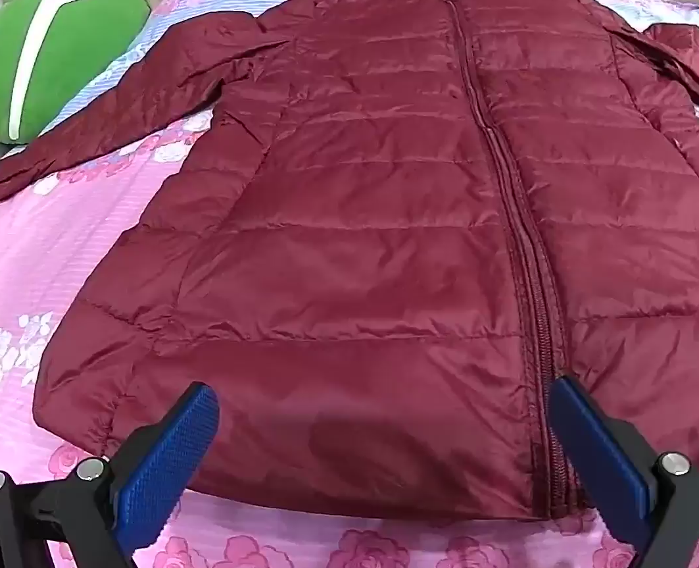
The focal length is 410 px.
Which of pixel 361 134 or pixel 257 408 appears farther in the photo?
pixel 361 134

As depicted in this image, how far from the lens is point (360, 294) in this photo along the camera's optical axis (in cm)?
18.6

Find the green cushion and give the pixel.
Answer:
(47, 52)

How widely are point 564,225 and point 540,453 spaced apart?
11.8cm

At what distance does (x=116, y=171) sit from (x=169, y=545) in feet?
1.238

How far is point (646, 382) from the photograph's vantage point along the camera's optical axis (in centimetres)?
12.0

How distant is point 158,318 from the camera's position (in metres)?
0.204

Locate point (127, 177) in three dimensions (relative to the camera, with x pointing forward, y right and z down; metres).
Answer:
(0.364, -0.233, -0.107)

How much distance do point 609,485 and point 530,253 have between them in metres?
0.130

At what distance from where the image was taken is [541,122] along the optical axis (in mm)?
267

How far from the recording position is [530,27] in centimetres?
35.6

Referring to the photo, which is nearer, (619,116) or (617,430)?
(617,430)

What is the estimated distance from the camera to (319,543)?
0.141 metres

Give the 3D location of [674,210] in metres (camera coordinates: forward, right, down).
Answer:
(0.181, 0.195, -0.042)

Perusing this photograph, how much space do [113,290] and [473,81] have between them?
345 millimetres

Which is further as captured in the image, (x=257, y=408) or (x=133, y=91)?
(x=133, y=91)

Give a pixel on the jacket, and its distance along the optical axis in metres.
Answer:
[434, 229], 0.205 metres

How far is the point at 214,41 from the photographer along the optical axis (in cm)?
41.6

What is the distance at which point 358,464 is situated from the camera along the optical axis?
14.0 centimetres
